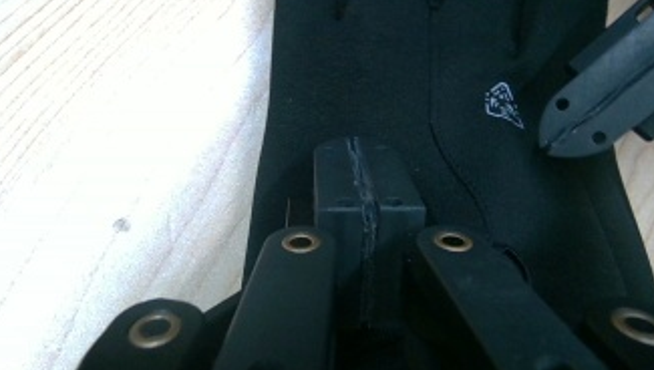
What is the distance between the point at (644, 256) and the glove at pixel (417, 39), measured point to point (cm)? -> 7.9
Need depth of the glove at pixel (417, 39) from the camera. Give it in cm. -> 11.7
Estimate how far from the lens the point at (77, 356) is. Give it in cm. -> 10.0
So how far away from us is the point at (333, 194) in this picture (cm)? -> 8.4
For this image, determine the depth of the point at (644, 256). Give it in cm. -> 10.8
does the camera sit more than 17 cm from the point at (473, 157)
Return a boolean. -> False
